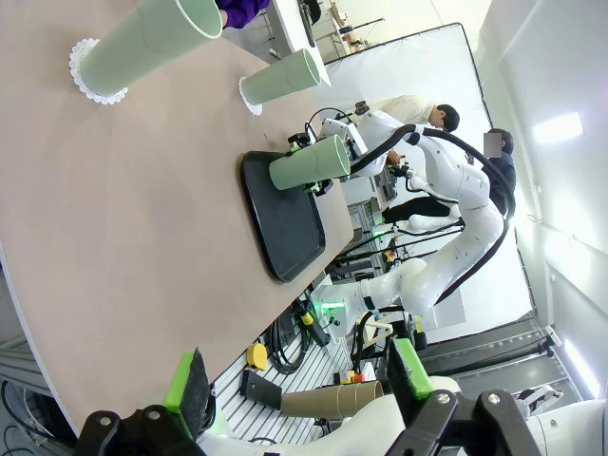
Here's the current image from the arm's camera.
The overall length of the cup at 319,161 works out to 17.2 centimetres.
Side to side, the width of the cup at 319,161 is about 7.1 centimetres.
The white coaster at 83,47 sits 30.3 centimetres from the camera.
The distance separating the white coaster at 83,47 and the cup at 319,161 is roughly 46.7 centimetres.
